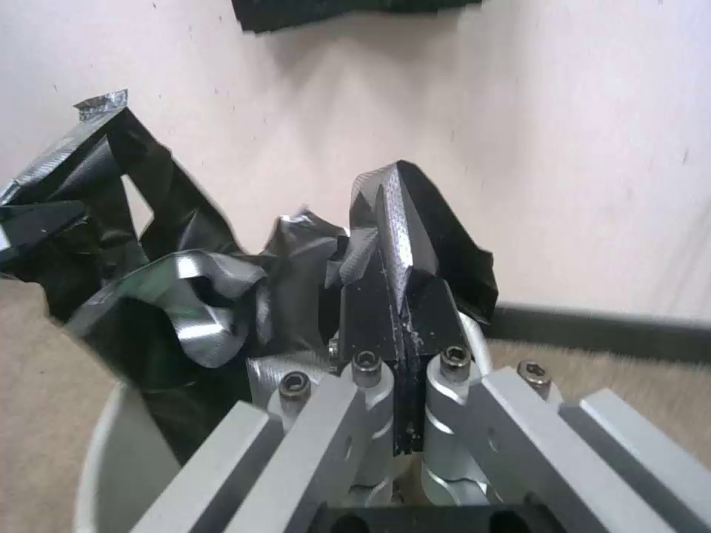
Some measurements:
How far is point (52, 174) located from point (49, 263) (inches)? Just the number.
1.5
If you measured from the camera, how much farther would point (491, 241) be than point (95, 190) (inches)? Just the number.
13.3
Checking: how far is point (95, 190) from point (491, 241) (inches)? Just the number.
19.4
Looking at this photo, would you say point (93, 144) is nearer to the camera than point (503, 306)? Return a boolean.
True
Where along the depth axis is point (49, 263), counting from the camera (inches)? Just the number.
7.7
What distance is point (76, 220) from the camera at (inches)? Just the number.
7.8
